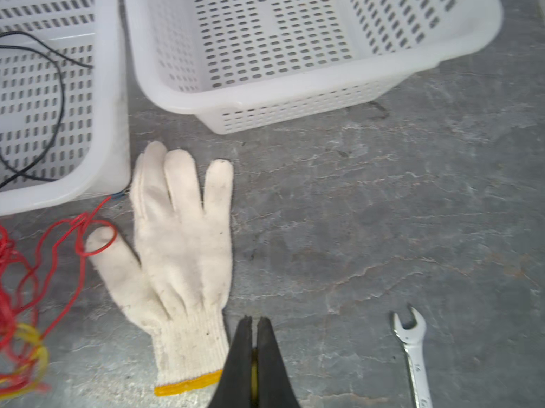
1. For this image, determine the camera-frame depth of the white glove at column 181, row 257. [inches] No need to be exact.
Looks like 8 inches.
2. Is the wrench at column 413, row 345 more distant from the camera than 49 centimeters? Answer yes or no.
no
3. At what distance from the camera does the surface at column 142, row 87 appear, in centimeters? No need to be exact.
Estimated at 14 centimeters.
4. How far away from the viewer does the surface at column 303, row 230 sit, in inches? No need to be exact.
I'd say 9 inches.
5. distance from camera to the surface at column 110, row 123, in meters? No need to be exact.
I'd estimate 0.14 meters.
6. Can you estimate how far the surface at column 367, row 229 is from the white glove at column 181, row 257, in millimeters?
Around 182 millimeters.
